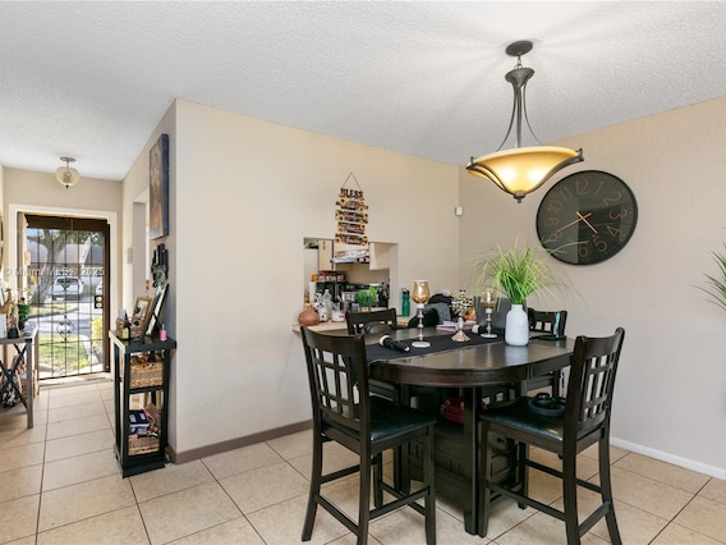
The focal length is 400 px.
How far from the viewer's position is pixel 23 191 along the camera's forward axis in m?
4.60

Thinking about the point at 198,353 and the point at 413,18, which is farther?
the point at 198,353

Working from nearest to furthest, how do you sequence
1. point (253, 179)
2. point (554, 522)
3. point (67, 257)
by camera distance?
1. point (554, 522)
2. point (253, 179)
3. point (67, 257)

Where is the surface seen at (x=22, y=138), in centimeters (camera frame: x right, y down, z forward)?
(-313, -122, 359)

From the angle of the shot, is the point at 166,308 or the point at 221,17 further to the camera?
the point at 166,308

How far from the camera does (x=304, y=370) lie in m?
3.51

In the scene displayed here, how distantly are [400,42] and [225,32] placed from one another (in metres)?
0.92

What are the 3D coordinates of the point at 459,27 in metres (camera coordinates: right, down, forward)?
(0.49, -1.24, 2.05)

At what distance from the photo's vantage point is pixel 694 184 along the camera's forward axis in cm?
300

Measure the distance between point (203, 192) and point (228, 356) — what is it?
125cm

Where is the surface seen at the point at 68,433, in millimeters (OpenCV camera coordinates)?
(-2522, 1372, 3360)

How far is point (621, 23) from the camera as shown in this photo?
2045 millimetres

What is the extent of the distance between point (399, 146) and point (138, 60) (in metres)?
2.36

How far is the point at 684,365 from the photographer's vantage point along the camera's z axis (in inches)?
119

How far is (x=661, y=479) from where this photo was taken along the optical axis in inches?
110

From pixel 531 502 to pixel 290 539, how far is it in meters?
1.19

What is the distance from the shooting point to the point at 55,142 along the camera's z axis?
3707 millimetres

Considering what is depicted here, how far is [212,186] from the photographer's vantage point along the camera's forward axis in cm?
301

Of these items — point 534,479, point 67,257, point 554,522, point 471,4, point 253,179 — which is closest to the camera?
point 471,4

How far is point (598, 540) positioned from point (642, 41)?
8.57 feet

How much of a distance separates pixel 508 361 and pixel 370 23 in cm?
179

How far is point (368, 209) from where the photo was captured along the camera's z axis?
13.0 feet
